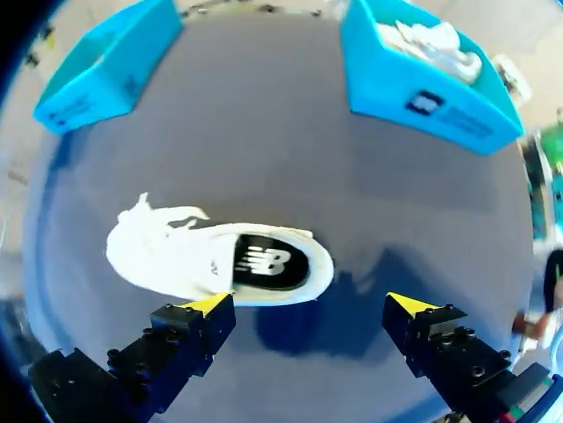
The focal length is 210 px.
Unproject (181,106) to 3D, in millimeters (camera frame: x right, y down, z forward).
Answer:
(-177, -179, 302)

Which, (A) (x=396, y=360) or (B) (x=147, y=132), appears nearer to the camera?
(A) (x=396, y=360)

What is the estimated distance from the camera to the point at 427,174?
0.292m

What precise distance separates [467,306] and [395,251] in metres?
0.221

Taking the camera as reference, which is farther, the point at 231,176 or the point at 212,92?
the point at 212,92

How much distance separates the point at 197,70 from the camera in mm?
316

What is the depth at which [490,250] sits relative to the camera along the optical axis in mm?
271

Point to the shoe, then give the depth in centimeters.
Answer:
(191,260), 17.7 centimeters

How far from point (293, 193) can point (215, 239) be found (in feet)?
0.444

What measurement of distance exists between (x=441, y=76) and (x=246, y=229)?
0.997 ft

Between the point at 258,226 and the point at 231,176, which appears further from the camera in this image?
the point at 231,176

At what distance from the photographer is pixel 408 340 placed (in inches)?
2.74

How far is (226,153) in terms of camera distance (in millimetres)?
288

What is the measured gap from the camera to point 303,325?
0.250m

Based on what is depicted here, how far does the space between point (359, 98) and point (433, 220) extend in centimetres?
22.9

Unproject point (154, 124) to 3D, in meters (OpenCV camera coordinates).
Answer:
(-0.225, -0.150, 0.296)

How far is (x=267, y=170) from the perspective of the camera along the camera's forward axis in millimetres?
285

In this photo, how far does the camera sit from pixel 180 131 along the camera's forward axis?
0.963ft
